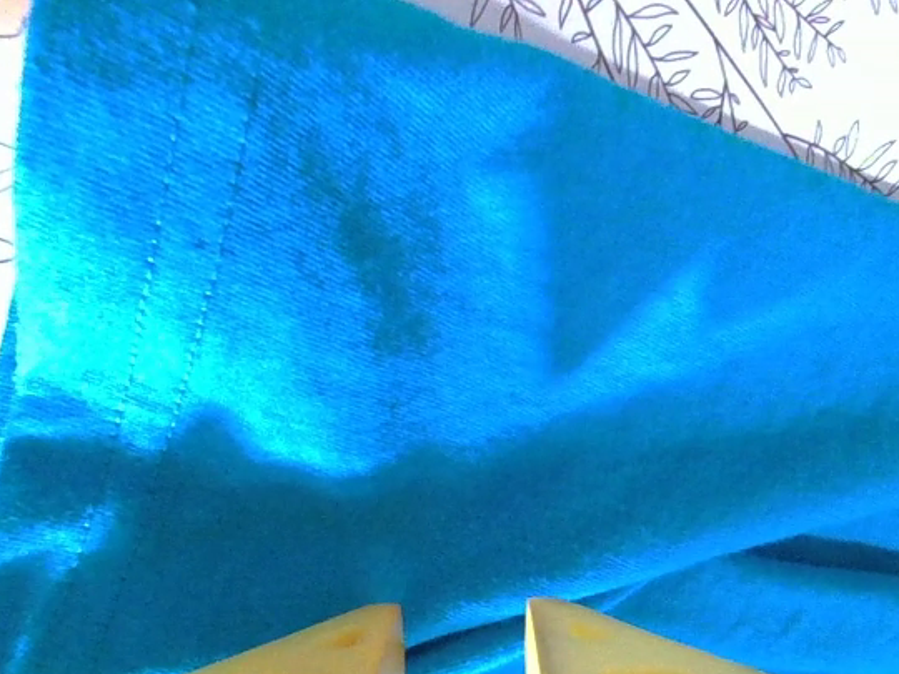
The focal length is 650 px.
**what's the forward distance to the blue cloth at (405,313) from the fingertips along the tool axis
Measure in cm. Just the number.**
2.6

**Give the lateral move that would center the gripper on the blue cloth at (405,313). Measure in cm. Just the number. Positive means right.**
-0.9

